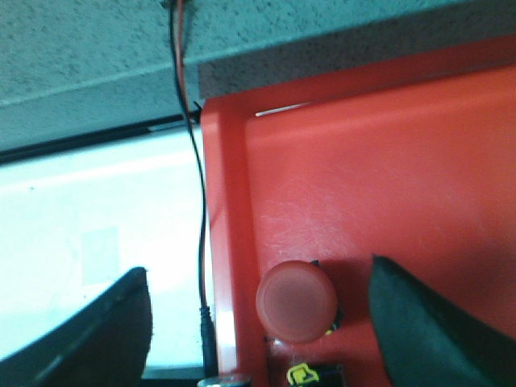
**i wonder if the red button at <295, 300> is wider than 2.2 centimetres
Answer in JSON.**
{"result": true}

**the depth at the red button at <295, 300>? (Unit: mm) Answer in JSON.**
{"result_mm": 187}

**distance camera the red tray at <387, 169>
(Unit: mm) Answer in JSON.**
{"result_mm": 264}

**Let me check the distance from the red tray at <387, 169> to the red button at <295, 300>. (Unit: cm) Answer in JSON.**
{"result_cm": 12.2}

